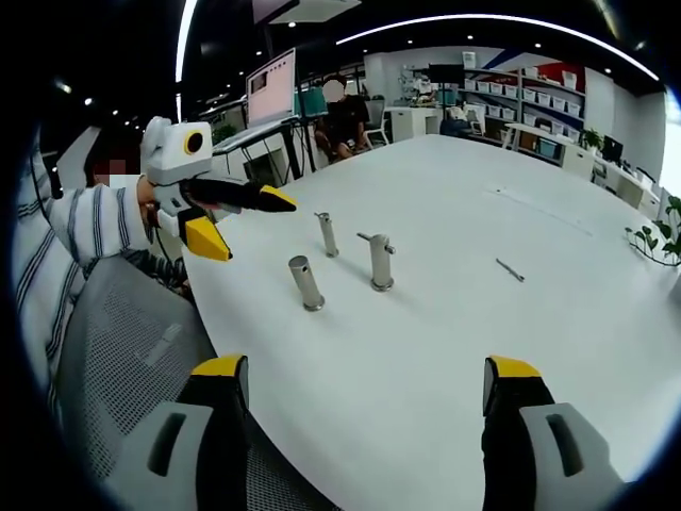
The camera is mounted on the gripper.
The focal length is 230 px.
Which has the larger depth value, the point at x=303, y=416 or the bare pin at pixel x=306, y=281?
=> The bare pin at pixel x=306, y=281.
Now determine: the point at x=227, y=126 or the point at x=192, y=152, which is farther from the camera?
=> The point at x=227, y=126.
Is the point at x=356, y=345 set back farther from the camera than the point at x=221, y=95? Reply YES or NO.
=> NO.
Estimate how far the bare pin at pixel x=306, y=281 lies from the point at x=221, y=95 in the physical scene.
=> 5895 millimetres.
